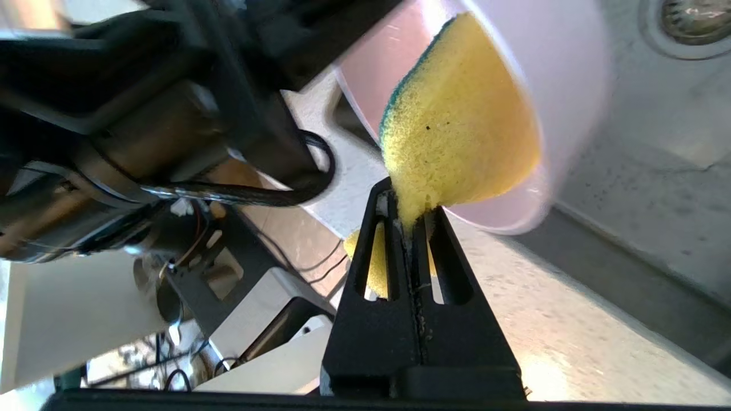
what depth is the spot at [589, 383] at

Maybe 29.7 cm.

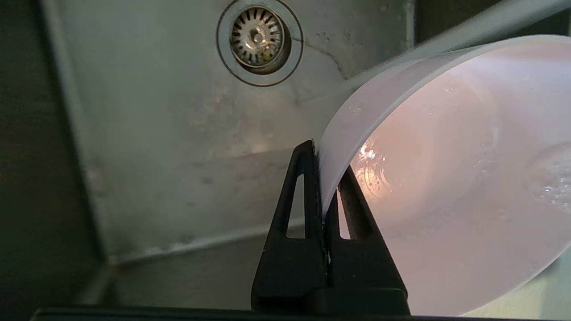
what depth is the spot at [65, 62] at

Maybe 32.9 cm.

